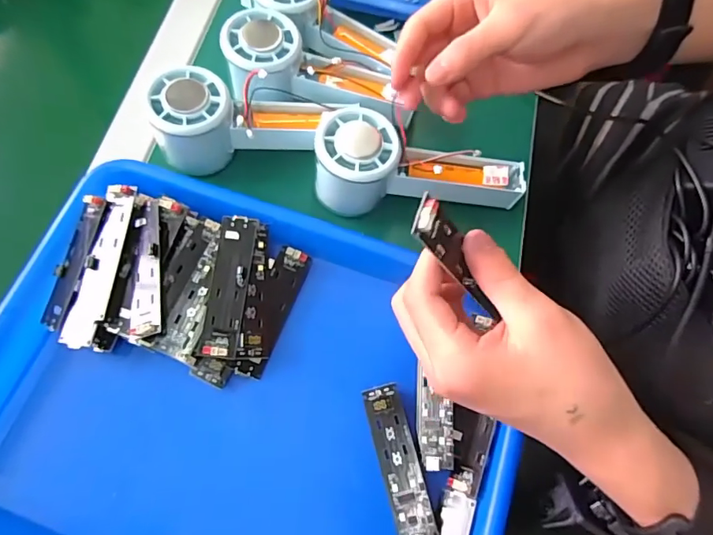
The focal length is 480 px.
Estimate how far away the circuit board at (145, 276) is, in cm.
30.9
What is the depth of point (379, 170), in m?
0.321
